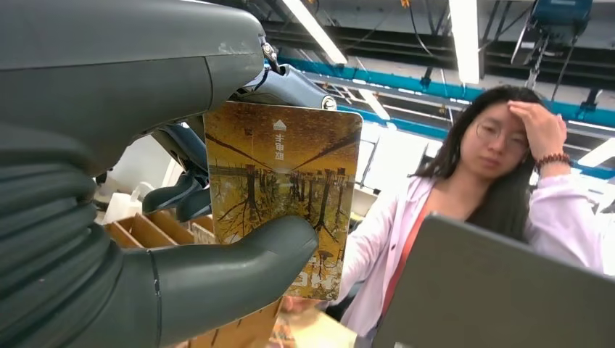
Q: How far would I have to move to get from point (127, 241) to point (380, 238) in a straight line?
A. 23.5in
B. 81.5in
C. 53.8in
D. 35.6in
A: A.
